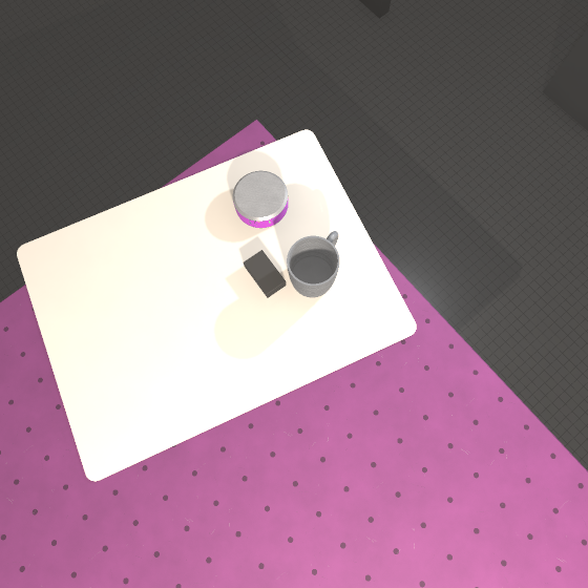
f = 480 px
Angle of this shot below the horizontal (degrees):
74
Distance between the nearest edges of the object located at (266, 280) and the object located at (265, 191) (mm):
42
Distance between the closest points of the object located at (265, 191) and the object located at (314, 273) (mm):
68
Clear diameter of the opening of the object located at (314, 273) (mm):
67
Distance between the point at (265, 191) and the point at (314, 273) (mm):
146
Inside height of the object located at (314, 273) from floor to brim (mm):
68
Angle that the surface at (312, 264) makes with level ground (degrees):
0
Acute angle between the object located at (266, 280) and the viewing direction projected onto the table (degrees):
32
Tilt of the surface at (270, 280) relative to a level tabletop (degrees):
0
